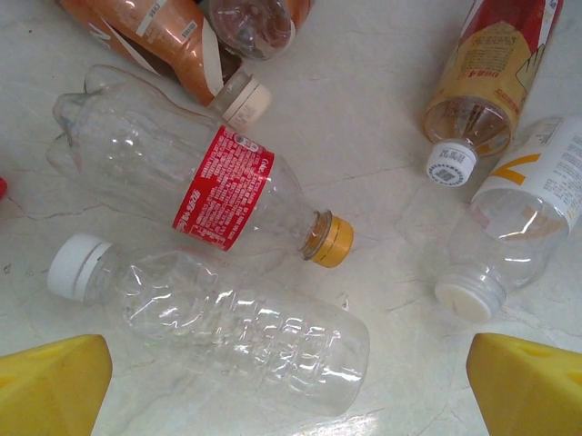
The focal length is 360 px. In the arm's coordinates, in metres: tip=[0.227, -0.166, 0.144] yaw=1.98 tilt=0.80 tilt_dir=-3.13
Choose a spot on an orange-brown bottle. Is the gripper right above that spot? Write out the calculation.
Orange-brown bottle: at (166, 35)
Going straight down, the gripper lands at: (223, 338)
Offset right in the image ~ -0.037 m
Offset up in the image ~ 0.156 m
Image right, in the arm's axes = (cos(yaw), sin(yaw)) = (cos(1.98), sin(1.98)) = (-0.398, 0.917)
Image up, in the arm's axes = (-sin(yaw), cos(yaw)) = (-0.917, -0.398)
Move = offset right * image right + offset up * image up = -0.037 * (-0.398, 0.917) + 0.156 * (-0.917, -0.398) = (-0.128, -0.096) m
Goal = tip + move = (0.227, -0.166) + (-0.128, -0.096) = (0.099, -0.262) m
Length of the move = sqrt((-0.128)**2 + (-0.096)**2) = 0.160 m
Lined up (within 0.02 m)? 0.160 >= 0.02, so no
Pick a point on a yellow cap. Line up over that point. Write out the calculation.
Yellow cap: at (336, 245)
Going straight down, the gripper lands at: (223, 338)
Offset right in the image ~ 0.062 m
Offset up in the image ~ 0.047 m
Image right, in the arm's axes = (cos(yaw), sin(yaw)) = (cos(1.98), sin(1.98)) = (-0.398, 0.917)
Image up, in the arm's axes = (-sin(yaw), cos(yaw)) = (-0.917, -0.398)
Move = offset right * image right + offset up * image up = 0.062 * (-0.398, 0.917) + 0.047 * (-0.917, -0.398) = (-0.068, 0.038) m
Goal = tip + move = (0.227, -0.166) + (-0.068, 0.038) = (0.159, -0.128) m
Length of the move = sqrt((-0.068)**2 + 0.038**2) = 0.078 m
Lined up before the move (within 0.02 m)? 0.078 >= 0.02, so no
